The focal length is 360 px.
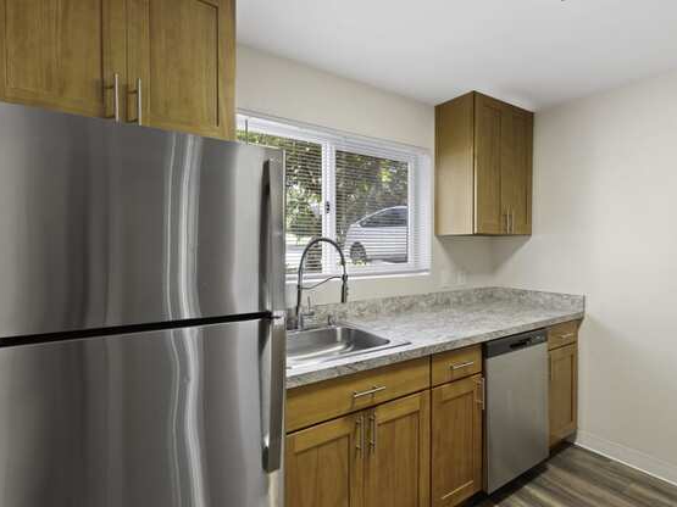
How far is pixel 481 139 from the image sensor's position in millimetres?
2455

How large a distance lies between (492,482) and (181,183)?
207cm

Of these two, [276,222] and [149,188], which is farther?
[276,222]

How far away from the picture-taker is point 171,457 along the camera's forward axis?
89cm

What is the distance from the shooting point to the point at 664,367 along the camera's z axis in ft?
7.23

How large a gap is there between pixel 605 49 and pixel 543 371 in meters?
1.78

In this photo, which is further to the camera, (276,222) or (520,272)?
(520,272)

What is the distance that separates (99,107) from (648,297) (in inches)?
116

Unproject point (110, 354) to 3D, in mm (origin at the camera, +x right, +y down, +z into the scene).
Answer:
(-525, 231, 805)

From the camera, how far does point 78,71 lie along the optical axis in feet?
3.40

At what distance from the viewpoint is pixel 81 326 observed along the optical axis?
768 millimetres

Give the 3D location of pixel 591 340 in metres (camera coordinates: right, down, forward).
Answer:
(1.71, 0.59, 2.52)

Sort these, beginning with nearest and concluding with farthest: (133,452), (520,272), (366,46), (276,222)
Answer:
(133,452)
(276,222)
(366,46)
(520,272)

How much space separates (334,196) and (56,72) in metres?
1.47

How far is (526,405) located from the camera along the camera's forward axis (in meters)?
2.06

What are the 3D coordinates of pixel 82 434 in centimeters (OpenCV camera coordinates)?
(-57, 40, 77)

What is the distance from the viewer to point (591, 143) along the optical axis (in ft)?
8.23

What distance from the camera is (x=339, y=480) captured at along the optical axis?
139 cm

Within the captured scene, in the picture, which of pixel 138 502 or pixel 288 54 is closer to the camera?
pixel 138 502

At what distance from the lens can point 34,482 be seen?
0.73 m

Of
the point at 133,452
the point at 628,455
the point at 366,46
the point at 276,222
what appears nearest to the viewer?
the point at 133,452

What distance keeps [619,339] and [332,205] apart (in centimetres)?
203

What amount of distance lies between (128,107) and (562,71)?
7.62ft
